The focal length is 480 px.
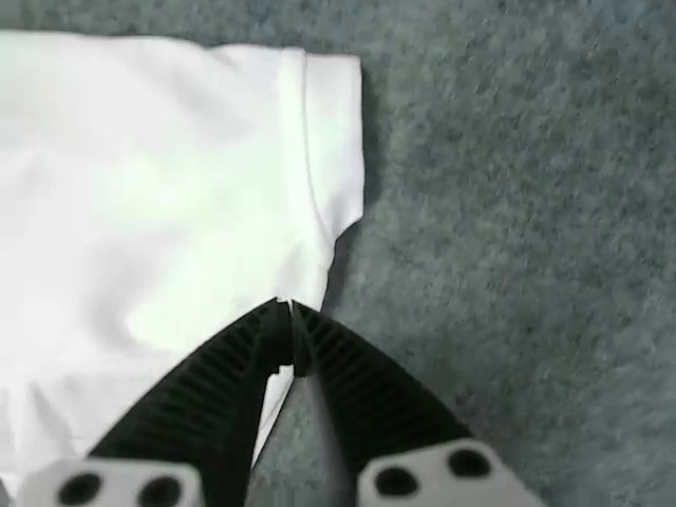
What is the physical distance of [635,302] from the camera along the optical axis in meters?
0.21

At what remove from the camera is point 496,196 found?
0.19m

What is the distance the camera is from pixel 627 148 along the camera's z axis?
18.4 centimetres

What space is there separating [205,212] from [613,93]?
0.523ft

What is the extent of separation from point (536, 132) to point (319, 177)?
0.272 ft

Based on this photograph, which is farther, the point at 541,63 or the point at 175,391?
the point at 541,63

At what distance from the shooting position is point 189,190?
18.6 cm

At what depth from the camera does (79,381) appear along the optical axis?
214 mm

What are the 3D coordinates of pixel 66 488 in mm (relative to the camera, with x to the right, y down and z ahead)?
(-39, 36, 71)

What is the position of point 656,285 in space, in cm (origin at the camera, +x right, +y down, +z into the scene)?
(13.8, 1.6, 20.4)

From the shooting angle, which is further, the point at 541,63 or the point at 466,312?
the point at 466,312

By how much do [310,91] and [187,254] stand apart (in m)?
0.08

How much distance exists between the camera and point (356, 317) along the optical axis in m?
0.21

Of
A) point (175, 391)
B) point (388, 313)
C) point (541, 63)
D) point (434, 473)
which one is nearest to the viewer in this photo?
point (434, 473)

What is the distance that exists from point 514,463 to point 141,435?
206 mm

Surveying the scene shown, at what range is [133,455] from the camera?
80 mm

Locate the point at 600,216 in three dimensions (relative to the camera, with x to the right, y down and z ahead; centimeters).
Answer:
(10.7, -1.3, 19.3)

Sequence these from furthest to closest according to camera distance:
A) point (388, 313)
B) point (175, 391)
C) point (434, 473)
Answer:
1. point (388, 313)
2. point (175, 391)
3. point (434, 473)

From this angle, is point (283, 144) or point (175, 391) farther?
point (283, 144)

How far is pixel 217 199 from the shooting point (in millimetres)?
187

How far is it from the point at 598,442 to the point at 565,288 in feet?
0.28

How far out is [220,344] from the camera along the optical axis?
11.0 centimetres

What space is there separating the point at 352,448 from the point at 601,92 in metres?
0.16
